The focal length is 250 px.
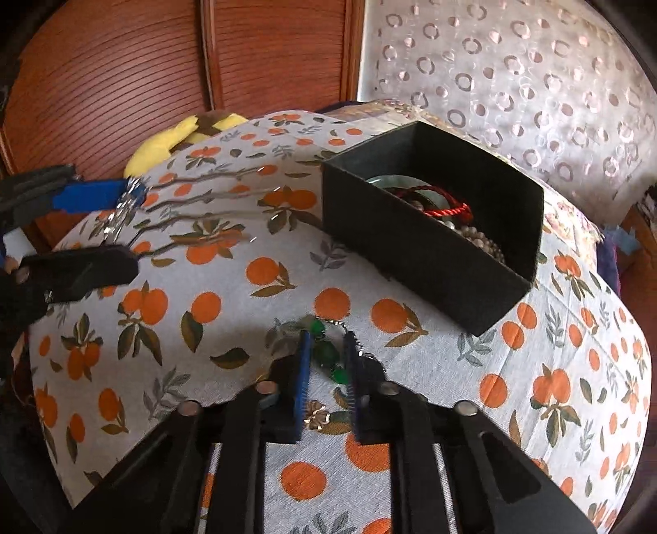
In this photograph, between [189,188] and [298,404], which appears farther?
[189,188]

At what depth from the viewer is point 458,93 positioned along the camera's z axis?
1.32m

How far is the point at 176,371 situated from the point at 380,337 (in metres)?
0.12

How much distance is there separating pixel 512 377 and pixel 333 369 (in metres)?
0.11

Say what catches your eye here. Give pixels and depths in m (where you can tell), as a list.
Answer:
- small gold-coloured ornament [318,415]: 0.108 m
- bedspread [246,329]: 0.134 m
- red cord bracelet [455,210]
- thin chain [325,349]
- pale green bangle [386,183]
- box [411,255]: 0.129 m

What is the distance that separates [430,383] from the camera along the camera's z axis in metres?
0.12

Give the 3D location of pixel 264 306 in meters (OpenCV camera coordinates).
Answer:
(-0.036, 0.017, 0.142)

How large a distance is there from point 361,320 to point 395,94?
2222 mm

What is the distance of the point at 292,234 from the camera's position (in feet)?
0.58

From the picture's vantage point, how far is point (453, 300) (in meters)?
0.13

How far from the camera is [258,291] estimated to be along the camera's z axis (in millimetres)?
148

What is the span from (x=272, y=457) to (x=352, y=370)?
61 mm

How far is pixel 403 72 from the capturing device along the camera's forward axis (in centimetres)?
145.7

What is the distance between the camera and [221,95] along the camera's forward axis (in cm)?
61.8

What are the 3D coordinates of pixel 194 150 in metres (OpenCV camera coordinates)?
(-0.172, -0.163, 0.265)

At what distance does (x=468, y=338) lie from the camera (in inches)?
5.15

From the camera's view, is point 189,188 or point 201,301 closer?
point 201,301

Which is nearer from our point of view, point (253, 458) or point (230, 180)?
point (253, 458)
